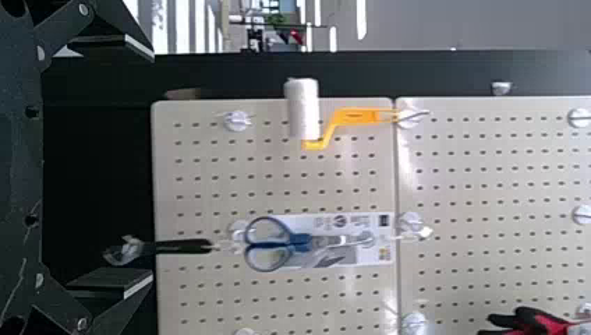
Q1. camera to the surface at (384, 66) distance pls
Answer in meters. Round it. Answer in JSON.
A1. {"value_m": 0.54}

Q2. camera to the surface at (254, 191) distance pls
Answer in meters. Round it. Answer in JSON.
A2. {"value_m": 0.50}

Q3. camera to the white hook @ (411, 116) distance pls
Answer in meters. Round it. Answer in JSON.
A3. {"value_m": 0.51}

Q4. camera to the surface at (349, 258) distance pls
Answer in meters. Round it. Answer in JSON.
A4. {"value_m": 0.42}

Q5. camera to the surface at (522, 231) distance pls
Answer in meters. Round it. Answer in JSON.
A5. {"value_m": 0.53}

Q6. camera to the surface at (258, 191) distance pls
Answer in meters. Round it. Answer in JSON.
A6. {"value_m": 0.50}

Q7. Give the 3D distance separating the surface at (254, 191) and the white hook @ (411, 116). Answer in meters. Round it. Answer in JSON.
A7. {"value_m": 0.29}

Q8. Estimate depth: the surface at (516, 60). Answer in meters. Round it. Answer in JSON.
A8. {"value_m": 0.56}

